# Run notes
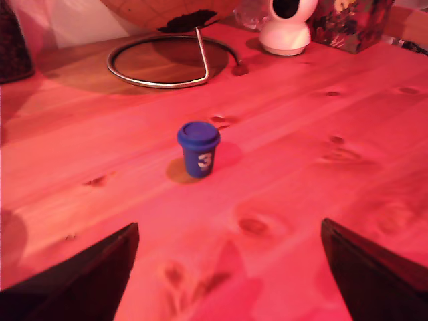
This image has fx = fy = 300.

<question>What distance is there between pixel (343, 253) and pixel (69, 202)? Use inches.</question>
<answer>8.0 inches</answer>
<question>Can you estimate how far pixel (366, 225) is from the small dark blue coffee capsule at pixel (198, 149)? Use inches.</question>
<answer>5.5 inches</answer>
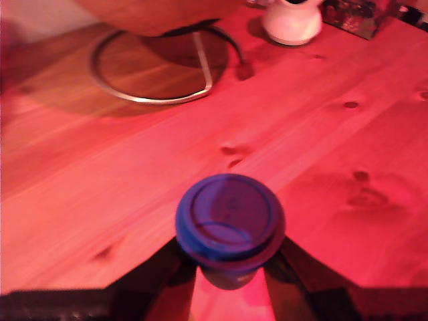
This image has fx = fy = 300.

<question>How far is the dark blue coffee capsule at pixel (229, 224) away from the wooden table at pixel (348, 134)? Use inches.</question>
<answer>10.7 inches</answer>
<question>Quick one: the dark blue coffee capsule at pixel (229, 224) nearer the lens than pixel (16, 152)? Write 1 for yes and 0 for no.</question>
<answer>1</answer>
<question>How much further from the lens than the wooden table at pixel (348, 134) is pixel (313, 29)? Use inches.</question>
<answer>3.7 inches</answer>
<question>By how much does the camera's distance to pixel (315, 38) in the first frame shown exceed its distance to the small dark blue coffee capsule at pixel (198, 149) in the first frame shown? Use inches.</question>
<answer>11.7 inches</answer>
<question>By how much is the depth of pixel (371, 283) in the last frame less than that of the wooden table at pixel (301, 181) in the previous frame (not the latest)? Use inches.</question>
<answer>1.6 inches</answer>
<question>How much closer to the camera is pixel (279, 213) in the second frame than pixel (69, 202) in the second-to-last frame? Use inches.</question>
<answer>5.6 inches</answer>
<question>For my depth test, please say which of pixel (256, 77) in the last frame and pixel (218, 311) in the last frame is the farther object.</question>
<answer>Pixel (256, 77) in the last frame</answer>
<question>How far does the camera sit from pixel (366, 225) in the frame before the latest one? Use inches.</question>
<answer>9.1 inches</answer>
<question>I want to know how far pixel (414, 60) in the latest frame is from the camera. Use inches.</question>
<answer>16.4 inches</answer>
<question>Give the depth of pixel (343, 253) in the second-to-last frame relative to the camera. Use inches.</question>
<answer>4.3 inches</answer>
